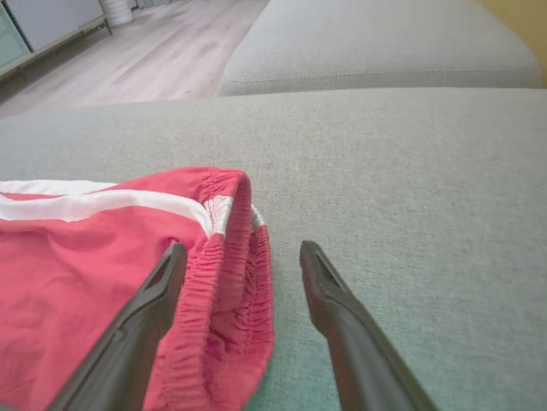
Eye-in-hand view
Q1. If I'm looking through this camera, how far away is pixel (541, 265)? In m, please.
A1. Close to 0.169 meters.

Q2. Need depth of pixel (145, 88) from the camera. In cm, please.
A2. Depth: 146.0 centimeters.

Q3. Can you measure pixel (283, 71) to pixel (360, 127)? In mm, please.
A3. About 298 millimeters.

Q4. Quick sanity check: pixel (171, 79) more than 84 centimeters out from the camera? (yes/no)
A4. Yes.

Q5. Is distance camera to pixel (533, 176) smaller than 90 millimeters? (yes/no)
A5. No.

